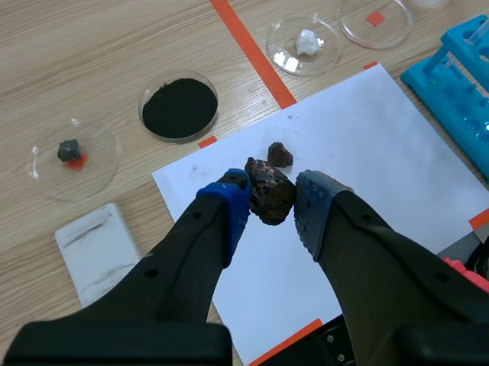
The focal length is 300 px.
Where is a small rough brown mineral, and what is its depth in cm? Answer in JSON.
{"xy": [272, 190], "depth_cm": 13.1}
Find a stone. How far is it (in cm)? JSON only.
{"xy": [69, 150], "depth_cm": 29.5}
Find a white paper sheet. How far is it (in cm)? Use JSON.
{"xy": [359, 131], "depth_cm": 32.7}
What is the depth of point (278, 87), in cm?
34.5
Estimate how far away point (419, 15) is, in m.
0.38
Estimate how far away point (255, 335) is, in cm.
26.2
